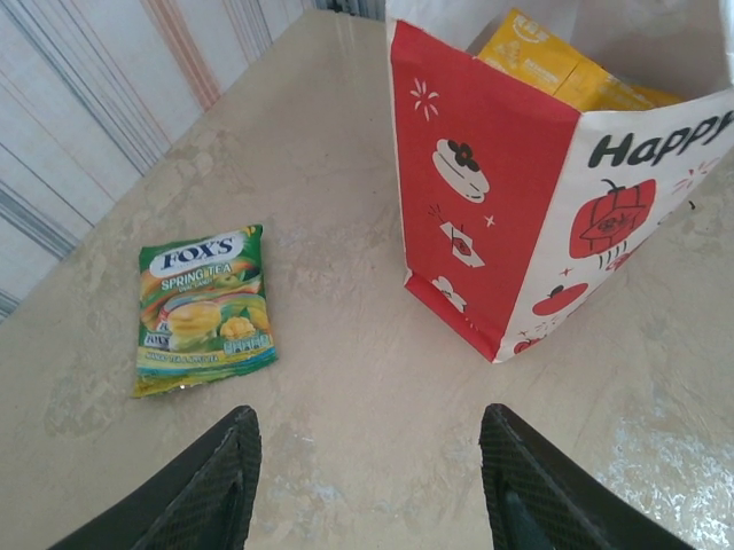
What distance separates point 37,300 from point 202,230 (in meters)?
0.194

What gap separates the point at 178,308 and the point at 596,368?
1.234ft

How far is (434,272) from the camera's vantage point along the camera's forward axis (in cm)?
37.0

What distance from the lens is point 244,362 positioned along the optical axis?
40.2 cm

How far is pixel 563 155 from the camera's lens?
0.605 ft

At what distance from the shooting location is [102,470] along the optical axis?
38.3 centimetres

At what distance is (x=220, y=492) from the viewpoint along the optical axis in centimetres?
7.5

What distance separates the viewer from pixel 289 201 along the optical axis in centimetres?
50.8

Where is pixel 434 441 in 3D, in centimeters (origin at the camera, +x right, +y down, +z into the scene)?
(5.8, 13.7, 36.0)

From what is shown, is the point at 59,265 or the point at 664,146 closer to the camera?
the point at 664,146

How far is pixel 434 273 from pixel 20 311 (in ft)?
1.470

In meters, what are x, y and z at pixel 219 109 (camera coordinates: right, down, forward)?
(-0.194, -0.222, 0.606)

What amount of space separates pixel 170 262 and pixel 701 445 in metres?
0.486

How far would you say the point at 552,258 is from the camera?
24.6cm

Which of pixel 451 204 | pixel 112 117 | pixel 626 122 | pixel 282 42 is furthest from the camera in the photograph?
pixel 282 42

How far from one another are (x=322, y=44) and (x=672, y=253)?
52.8 cm

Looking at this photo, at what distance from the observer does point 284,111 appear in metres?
0.586

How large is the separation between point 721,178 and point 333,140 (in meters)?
0.417

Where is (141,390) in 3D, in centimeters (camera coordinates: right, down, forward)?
(-19.9, 10.7, 40.1)

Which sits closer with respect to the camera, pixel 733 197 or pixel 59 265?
pixel 733 197

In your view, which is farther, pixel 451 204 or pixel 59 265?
pixel 59 265

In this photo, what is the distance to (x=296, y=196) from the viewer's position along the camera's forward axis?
0.510m

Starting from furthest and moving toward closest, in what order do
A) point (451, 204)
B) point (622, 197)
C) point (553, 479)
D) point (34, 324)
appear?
point (34, 324) → point (451, 204) → point (622, 197) → point (553, 479)
